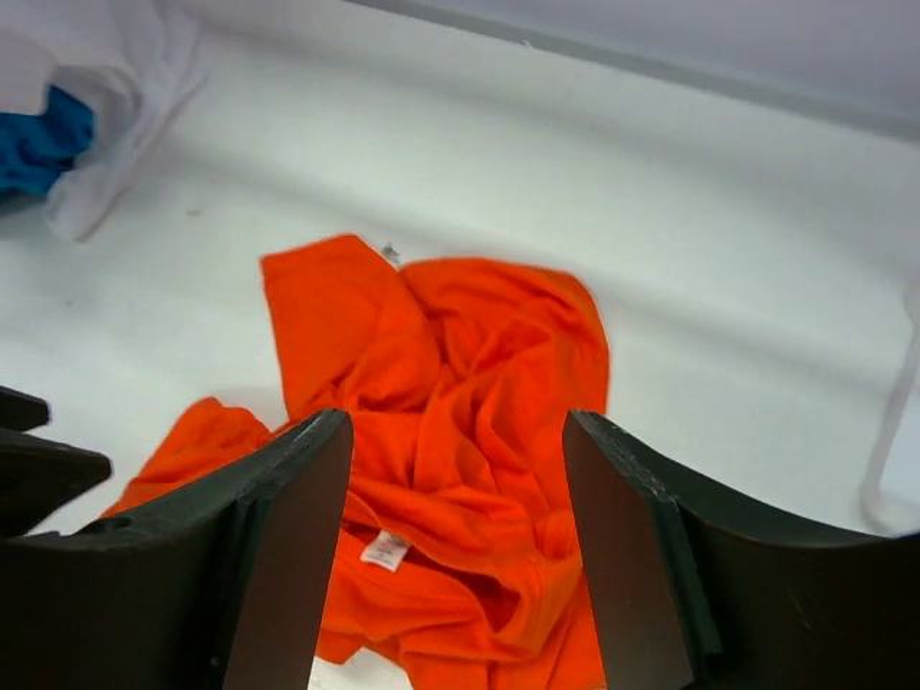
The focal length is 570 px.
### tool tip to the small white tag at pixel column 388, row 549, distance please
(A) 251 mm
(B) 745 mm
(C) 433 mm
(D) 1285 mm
(A)

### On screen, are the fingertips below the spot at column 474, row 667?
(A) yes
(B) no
(B)

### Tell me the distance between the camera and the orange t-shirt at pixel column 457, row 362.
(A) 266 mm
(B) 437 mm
(B)

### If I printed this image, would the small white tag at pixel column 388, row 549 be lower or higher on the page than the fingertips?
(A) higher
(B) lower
(B)

